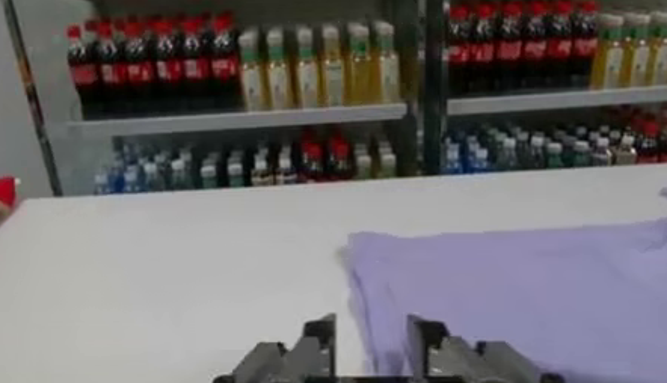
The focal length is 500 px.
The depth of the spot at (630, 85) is 1.382 meters.
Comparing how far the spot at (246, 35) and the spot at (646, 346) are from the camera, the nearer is the spot at (646, 346).
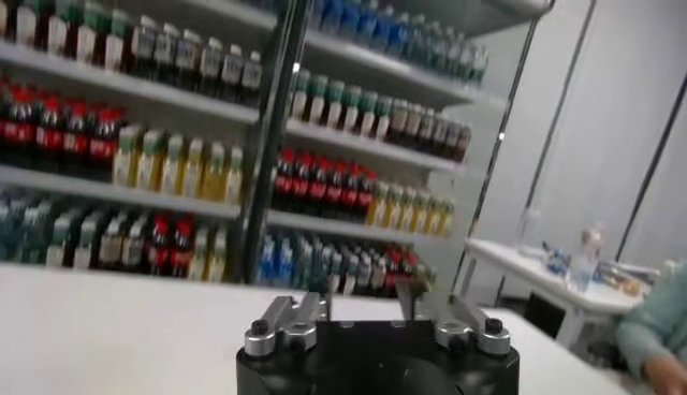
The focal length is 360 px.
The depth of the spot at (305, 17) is 1.154 meters.
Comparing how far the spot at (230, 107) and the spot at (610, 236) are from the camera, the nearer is the spot at (230, 107).
